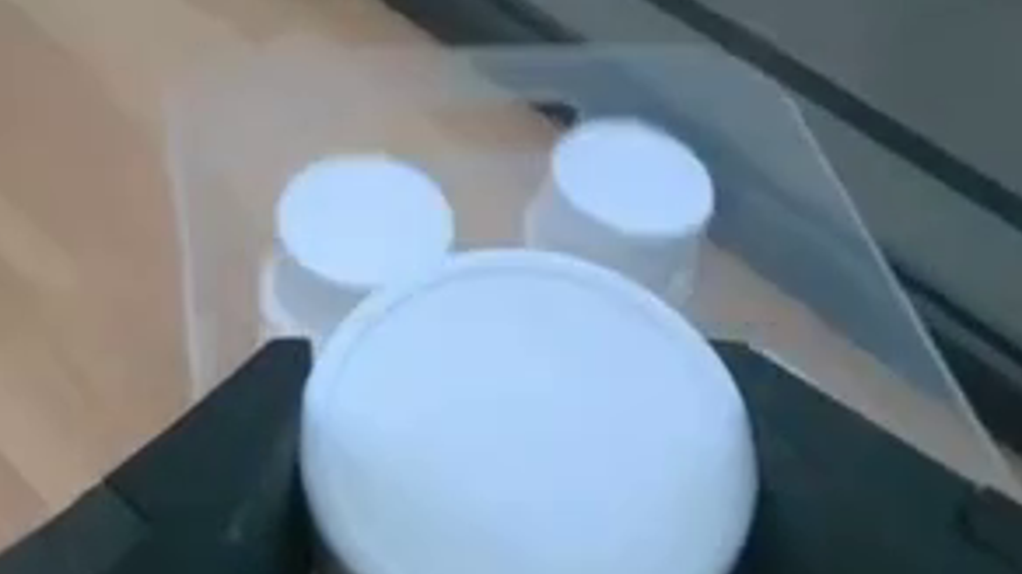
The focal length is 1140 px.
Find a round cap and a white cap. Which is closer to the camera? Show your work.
Round cap: pixel (530, 463), depth ≈ 8.6 cm
White cap: pixel (365, 218), depth ≈ 22.5 cm
Comparison: 8.6 < 22.5
Answer: round cap
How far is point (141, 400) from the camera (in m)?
0.28
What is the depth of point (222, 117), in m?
0.35
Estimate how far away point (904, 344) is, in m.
0.32
